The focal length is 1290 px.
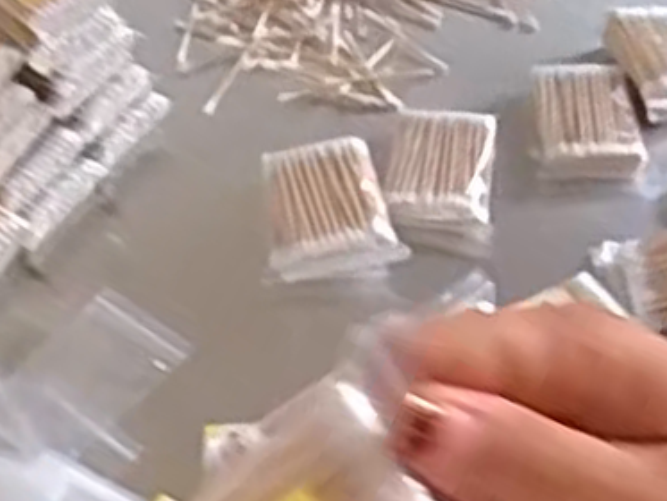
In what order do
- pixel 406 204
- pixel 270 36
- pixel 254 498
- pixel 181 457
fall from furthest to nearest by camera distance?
pixel 270 36 > pixel 406 204 > pixel 181 457 > pixel 254 498

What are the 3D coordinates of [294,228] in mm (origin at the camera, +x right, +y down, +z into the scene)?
(-21, -12, 679)

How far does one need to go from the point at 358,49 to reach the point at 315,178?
5.32 inches

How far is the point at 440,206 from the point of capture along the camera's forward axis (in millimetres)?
701

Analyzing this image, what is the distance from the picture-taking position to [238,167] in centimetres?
77.7

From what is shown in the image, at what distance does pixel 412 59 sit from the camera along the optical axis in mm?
783

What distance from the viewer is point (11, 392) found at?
2.166ft

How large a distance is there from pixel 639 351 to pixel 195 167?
52.7 centimetres

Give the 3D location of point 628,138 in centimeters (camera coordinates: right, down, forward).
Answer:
(16.5, -6.3, 72.0)

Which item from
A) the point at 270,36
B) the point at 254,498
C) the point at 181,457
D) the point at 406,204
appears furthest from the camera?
the point at 270,36

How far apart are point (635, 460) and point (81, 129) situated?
50.2 centimetres

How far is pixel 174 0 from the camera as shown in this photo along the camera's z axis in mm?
832

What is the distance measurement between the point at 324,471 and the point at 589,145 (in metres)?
0.50

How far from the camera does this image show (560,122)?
28.84 inches

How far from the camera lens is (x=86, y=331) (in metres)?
0.68

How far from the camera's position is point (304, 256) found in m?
0.67

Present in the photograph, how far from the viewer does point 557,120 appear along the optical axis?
0.73 meters

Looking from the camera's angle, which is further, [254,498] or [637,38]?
[637,38]

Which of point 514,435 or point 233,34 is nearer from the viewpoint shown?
point 514,435

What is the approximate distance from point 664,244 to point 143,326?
10.76 inches

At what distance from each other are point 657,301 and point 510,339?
1.328 feet

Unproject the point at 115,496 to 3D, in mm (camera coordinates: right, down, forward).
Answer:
(-105, 118, 622)

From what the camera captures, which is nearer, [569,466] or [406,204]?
[569,466]
